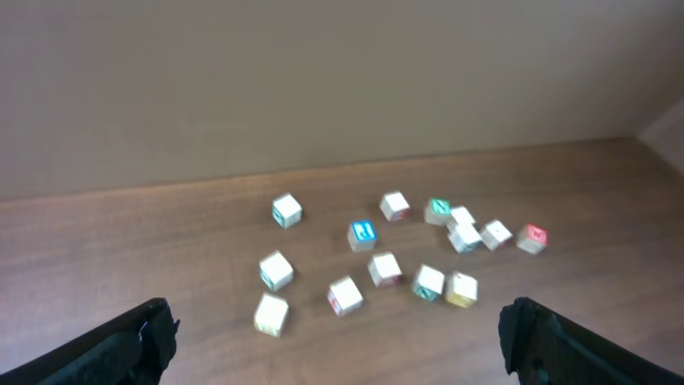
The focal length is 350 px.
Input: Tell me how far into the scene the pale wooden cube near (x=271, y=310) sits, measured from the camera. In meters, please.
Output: From where the picture was taken, the pale wooden cube near (x=271, y=310) is about 0.394 m away.
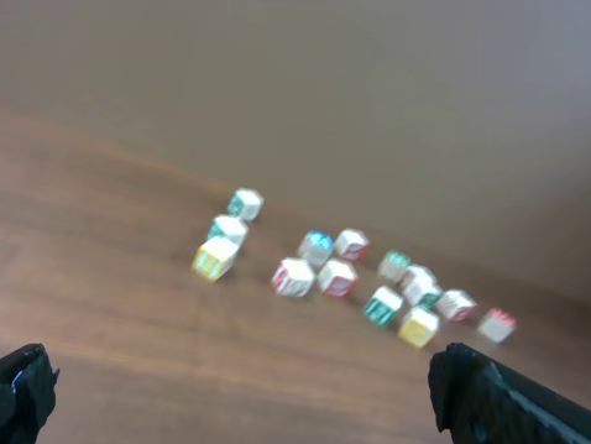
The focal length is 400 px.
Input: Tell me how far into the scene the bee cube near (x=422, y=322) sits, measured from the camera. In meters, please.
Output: From where the picture was taken, the bee cube near (x=422, y=322) is about 0.453 m away.
